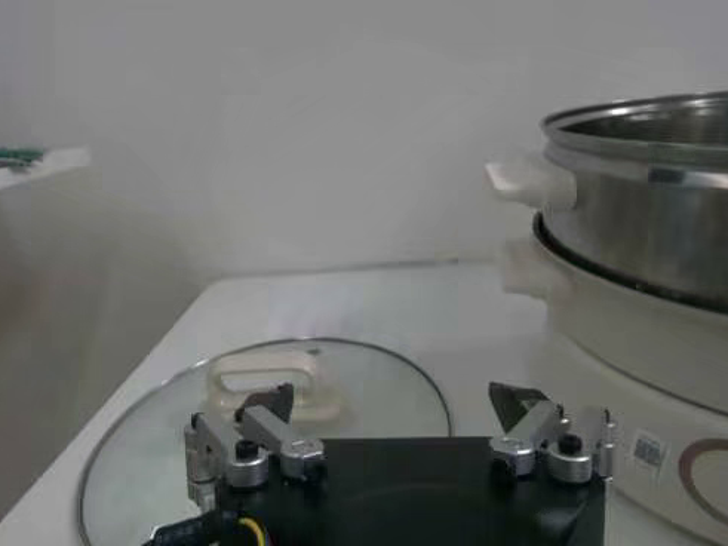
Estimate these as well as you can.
Prompt: depth of the cover at (156, 457)
(a) 379 millimetres (b) 264 millimetres (c) 544 millimetres
Response: (a) 379 millimetres

Prompt: Is distance camera to point (34, 226) smaller than 1400 millimetres?
(a) No (b) Yes
Response: (b) Yes

Prompt: camera to point (691, 287) distance pls
(a) 106 millimetres (b) 953 millimetres (c) 459 millimetres (d) 221 millimetres
Response: (d) 221 millimetres

Prompt: What's the depth to point (337, 196)?
(a) 426 millimetres (b) 669 millimetres (c) 1053 millimetres (d) 1657 millimetres
Response: (b) 669 millimetres

